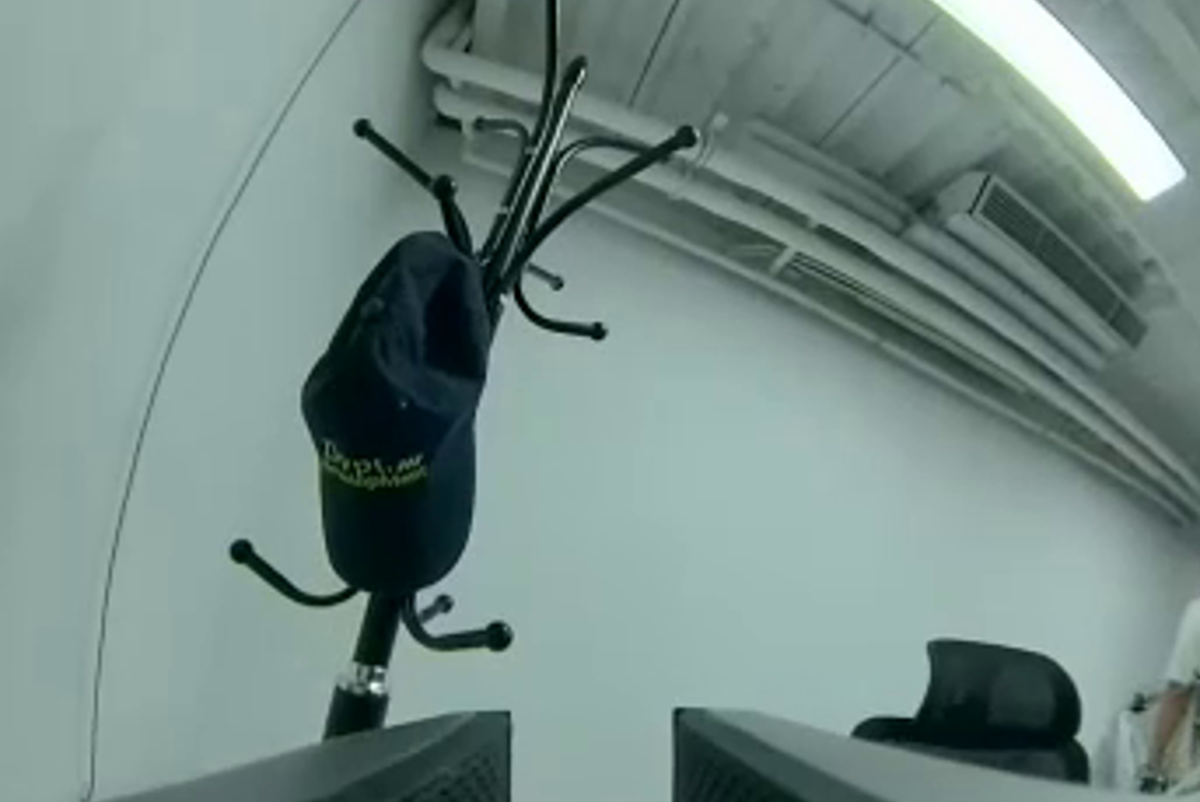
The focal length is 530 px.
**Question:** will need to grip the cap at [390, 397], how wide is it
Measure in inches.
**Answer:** 5.0 inches.

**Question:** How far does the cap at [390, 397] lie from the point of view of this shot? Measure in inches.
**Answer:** 13.7 inches.

